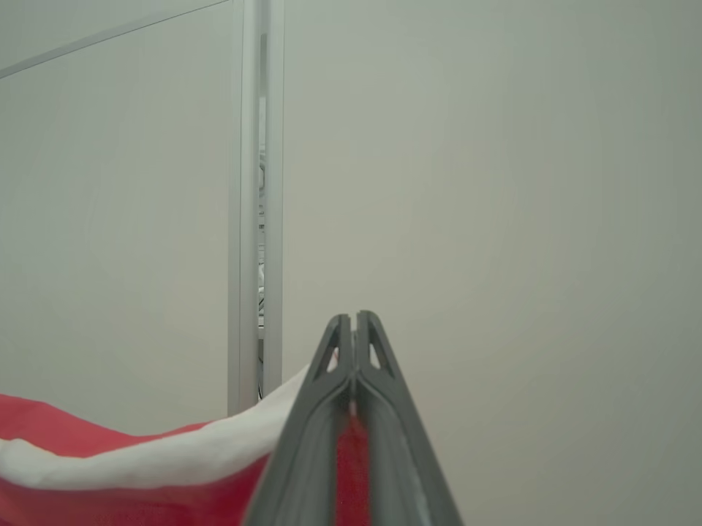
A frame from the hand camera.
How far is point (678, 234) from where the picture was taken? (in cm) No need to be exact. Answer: 33 cm
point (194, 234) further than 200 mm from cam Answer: Yes
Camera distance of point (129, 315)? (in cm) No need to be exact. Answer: 51 cm
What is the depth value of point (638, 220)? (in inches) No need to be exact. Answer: 13 in
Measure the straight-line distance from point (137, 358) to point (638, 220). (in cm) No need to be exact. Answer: 63 cm
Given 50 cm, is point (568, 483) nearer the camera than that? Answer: Yes
